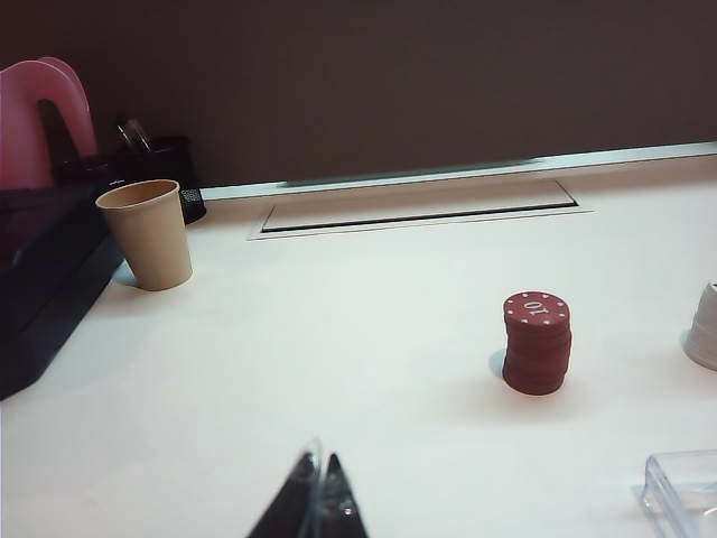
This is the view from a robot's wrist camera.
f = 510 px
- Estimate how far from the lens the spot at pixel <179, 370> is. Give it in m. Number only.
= 0.388
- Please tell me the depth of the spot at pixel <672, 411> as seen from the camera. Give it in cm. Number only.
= 30.0
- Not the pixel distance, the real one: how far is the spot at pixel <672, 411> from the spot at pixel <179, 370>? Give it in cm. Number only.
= 33.4
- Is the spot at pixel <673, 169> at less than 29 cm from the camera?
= no
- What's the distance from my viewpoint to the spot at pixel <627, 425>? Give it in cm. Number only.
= 29.5
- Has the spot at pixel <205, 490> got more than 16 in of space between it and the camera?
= no
